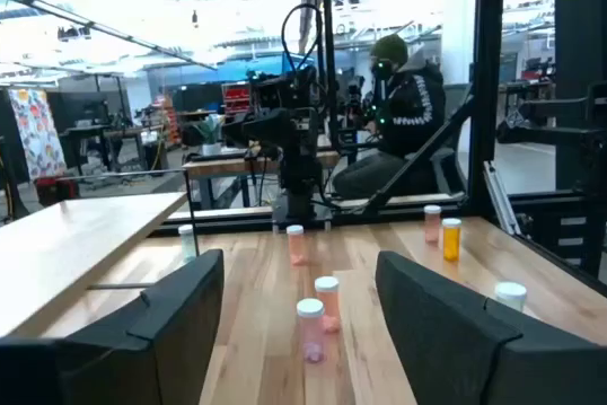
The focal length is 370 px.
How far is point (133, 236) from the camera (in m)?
0.357
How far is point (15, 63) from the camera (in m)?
4.206
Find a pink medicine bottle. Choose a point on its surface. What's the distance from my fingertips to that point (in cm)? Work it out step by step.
Where the fingertips would meet: pixel (308, 269), depth ≈ 11.0 cm
Pink medicine bottle: pixel (310, 308), depth ≈ 36.0 cm
Forward = object depth − fingertip depth = 36.0 − 11.0 = 25.0 cm
Right of the fingertips ≈ 2.6 cm
Down from the fingertips ≈ 8.3 cm
Distance = √(forward² + right² + down²) = √(25.0² + 2.6² + 8.3²) = 26.5 cm
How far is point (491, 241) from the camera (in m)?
0.614
